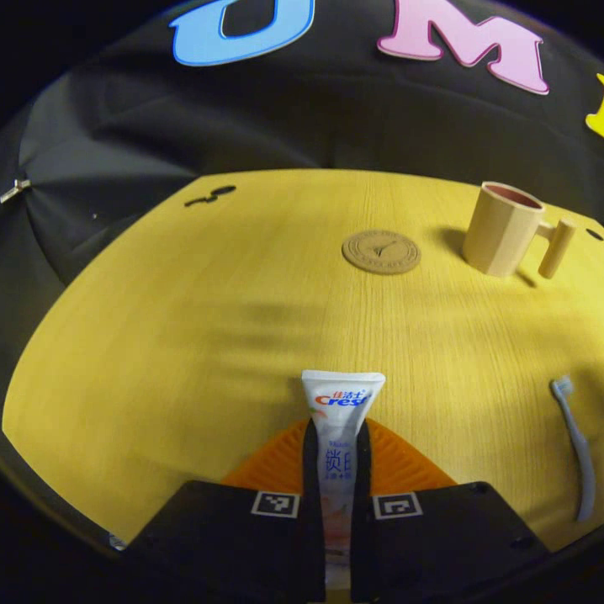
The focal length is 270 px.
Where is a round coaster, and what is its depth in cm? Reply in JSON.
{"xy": [380, 252], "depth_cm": 30.9}
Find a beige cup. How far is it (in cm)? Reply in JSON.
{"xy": [503, 228], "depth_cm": 24.4}
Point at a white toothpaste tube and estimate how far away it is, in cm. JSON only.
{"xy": [341, 395], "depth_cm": 13.4}
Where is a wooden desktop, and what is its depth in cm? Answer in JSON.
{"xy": [182, 317], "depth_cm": 23.3}
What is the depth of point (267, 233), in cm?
34.5
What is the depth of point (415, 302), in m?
0.256
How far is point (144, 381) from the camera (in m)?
0.179
